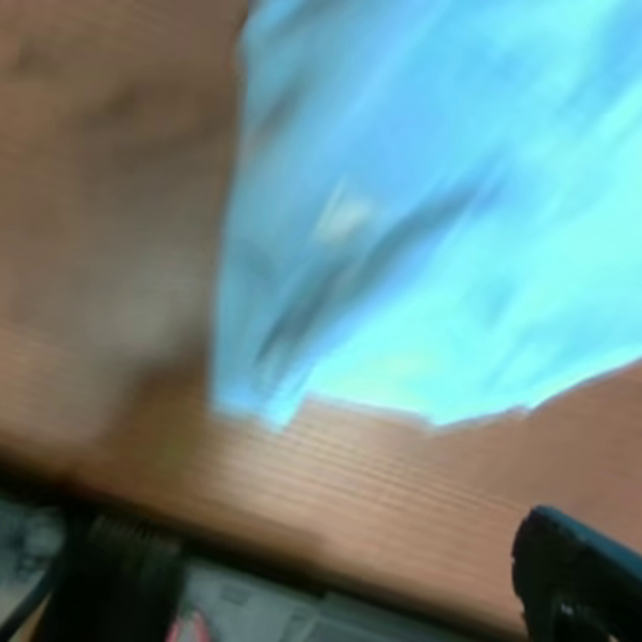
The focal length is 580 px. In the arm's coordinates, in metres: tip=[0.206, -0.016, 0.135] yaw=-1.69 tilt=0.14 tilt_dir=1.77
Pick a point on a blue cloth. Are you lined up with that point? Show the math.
Blue cloth: pixel (523, 216)
Going straight down, the gripper lands at: (298, 231)
Gap right in the image ~ 0.080 m
Gap up in the image ~ 0.011 m
Image right, in the arm's axes = (cos(yaw), sin(yaw)) = (cos(-1.69), sin(-1.69)) = (-0.119, -0.993)
Image up, in the arm's axes = (-sin(yaw), cos(yaw)) = (0.993, -0.119)
Move = gap right * image right + gap up * image up = 0.080 * (-0.119, -0.993) + 0.011 * (0.993, -0.119) = (0.001, -0.081) m
New position = tip + move = (0.206, -0.016) + (0.001, -0.081) = (0.207, -0.097) m
Length of the move = sqrt(0.001**2 + (-0.081)**2) = 0.081 m
Lined up (within 0.02 m)? 0.081 >= 0.02, so no
